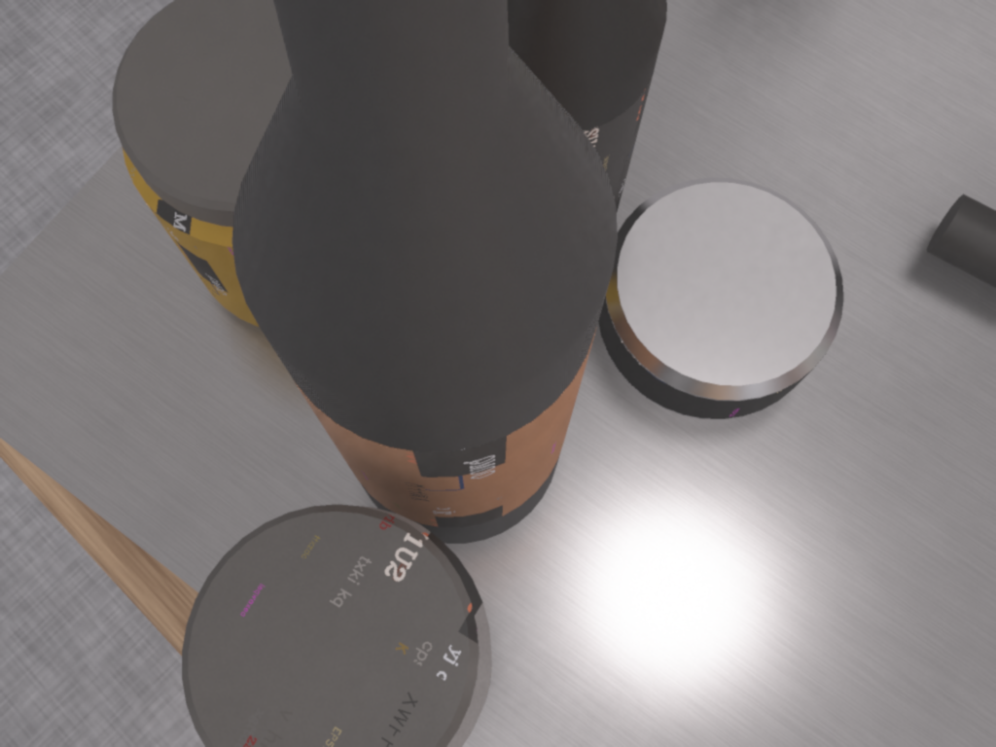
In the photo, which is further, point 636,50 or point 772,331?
point 772,331

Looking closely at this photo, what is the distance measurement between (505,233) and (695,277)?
0.209m

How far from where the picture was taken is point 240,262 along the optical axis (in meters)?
0.196

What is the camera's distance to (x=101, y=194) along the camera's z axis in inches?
16.15

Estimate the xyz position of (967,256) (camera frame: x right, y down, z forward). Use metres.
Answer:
(0.175, -0.044, 0.384)

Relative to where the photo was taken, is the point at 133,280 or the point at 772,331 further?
the point at 133,280

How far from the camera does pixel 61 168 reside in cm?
114.0

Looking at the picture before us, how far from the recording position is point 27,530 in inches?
40.30

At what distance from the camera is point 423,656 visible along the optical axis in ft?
0.739

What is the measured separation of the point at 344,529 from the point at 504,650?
0.476 ft

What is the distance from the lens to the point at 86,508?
375 mm

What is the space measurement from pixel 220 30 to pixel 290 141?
0.570ft

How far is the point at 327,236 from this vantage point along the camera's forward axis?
16.4cm

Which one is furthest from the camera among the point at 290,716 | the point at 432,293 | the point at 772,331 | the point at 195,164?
the point at 772,331

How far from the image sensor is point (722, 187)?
1.226 ft

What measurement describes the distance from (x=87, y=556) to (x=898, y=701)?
0.858 meters

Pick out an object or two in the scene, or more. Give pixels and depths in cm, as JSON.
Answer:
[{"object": "can", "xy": [720, 298], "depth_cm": 36.1}]

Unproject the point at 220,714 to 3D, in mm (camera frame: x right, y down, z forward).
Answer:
(-60, 73, 222)
